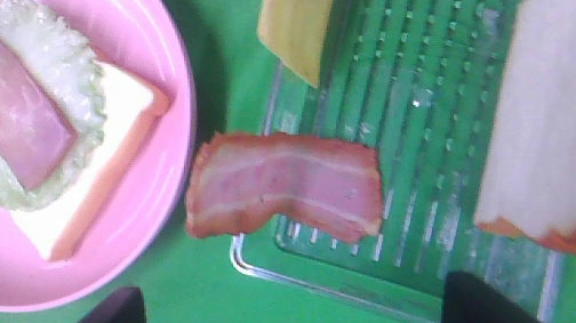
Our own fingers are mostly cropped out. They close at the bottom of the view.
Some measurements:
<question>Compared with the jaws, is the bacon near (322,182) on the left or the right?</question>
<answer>right</answer>
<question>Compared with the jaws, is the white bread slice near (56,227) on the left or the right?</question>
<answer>left</answer>
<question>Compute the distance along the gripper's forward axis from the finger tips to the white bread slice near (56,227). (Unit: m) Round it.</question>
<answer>0.18 m</answer>
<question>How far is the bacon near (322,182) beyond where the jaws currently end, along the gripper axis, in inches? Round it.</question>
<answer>6 in</answer>
